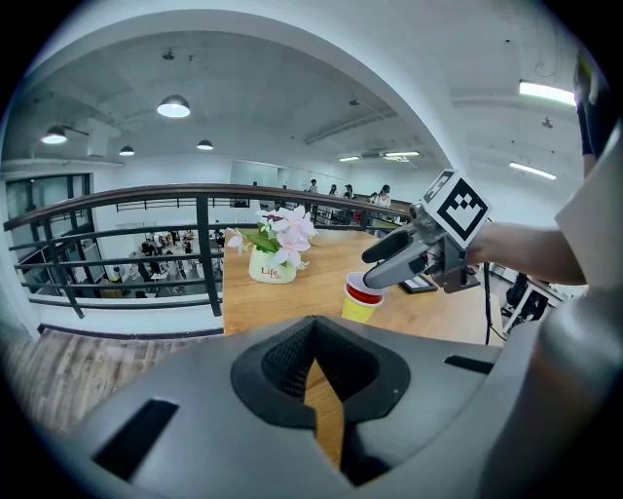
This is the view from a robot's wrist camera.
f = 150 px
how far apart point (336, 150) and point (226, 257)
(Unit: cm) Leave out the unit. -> 682
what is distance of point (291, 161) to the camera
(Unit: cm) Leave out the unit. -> 548
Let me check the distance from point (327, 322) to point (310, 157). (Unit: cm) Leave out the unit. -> 681
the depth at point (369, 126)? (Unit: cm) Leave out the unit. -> 353
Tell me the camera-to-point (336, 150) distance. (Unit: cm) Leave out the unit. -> 563
